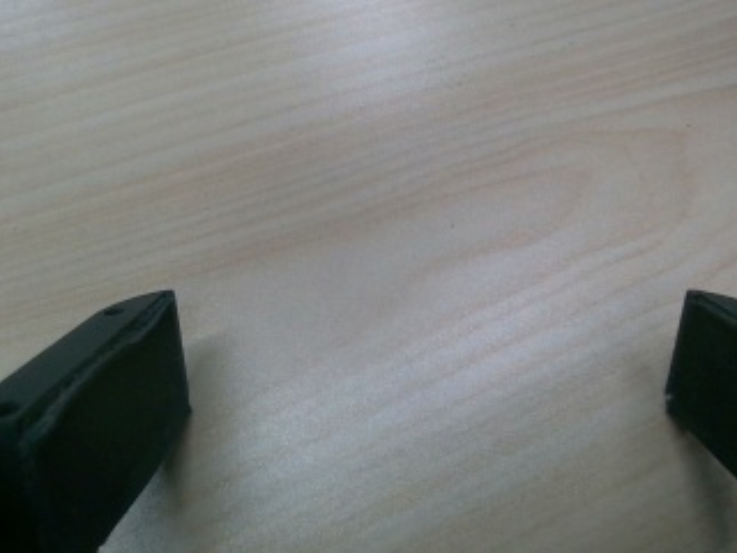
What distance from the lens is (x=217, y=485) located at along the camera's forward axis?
9.1cm

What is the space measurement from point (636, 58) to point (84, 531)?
0.541 feet

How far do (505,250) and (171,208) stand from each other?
7.9cm

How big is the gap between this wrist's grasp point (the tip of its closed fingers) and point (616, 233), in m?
0.049

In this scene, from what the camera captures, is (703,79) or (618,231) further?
(703,79)

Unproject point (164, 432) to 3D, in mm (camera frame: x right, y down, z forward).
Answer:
(-32, 24, 78)

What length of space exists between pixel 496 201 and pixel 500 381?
4.4 centimetres

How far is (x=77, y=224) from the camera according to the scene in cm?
11.8

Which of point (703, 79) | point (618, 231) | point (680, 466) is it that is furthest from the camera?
point (703, 79)

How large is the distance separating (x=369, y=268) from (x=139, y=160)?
0.215 ft

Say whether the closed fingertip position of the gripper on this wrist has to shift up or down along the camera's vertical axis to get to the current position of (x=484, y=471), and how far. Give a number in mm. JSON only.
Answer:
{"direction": "down", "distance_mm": 28}

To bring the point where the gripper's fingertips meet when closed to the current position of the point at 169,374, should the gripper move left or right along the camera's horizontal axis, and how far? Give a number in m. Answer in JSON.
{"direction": "left", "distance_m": 0.043}

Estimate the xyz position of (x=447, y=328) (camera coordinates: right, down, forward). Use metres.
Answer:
(0.017, 0.011, 0.105)

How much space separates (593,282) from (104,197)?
115mm

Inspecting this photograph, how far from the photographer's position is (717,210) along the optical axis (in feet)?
0.384

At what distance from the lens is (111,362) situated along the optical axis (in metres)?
0.066

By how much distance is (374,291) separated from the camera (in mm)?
109

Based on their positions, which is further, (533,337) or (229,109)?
(229,109)

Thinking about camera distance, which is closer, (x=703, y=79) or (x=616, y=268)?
(x=616, y=268)

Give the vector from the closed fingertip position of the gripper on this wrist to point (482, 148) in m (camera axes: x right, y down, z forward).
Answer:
(0.018, -0.040, 0.013)

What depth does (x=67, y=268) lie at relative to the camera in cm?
11.2

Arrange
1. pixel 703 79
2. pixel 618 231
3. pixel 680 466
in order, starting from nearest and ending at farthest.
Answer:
pixel 680 466, pixel 618 231, pixel 703 79

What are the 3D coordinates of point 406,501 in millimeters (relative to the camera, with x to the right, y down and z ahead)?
(7, 40, 90)

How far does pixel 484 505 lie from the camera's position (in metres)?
0.089

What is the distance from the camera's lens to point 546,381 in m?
0.099

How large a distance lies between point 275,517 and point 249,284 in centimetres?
4.7

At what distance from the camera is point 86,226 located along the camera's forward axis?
0.385ft
